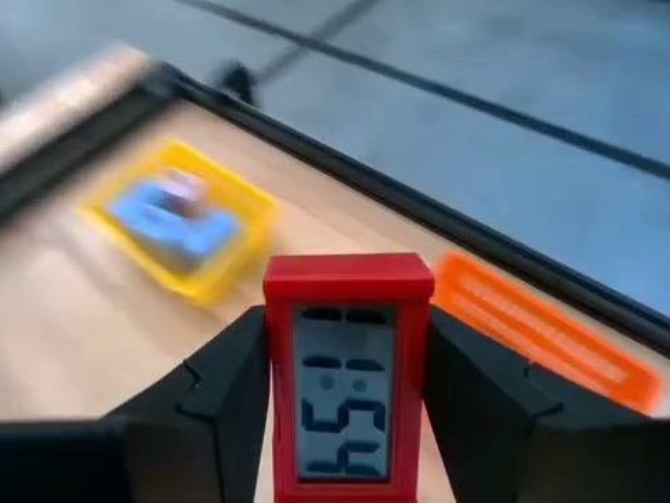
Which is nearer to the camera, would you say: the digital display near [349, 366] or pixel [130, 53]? The digital display near [349, 366]
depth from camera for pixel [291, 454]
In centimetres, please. ~9.9 cm
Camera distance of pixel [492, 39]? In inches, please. ~82.6 in
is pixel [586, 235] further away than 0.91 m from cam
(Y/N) Y
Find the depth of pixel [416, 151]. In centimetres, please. ~170.7 cm
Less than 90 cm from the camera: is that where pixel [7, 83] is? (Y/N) N
